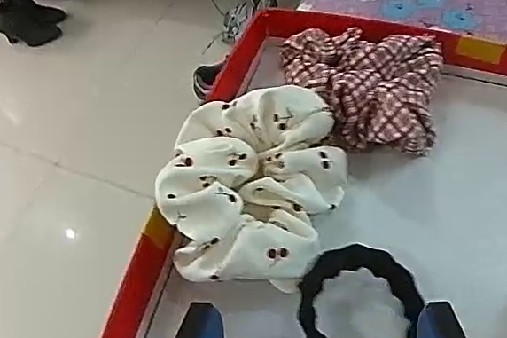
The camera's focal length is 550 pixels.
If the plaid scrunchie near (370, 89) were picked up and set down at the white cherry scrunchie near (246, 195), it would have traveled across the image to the left.
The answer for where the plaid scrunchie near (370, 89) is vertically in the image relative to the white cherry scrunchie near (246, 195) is up.
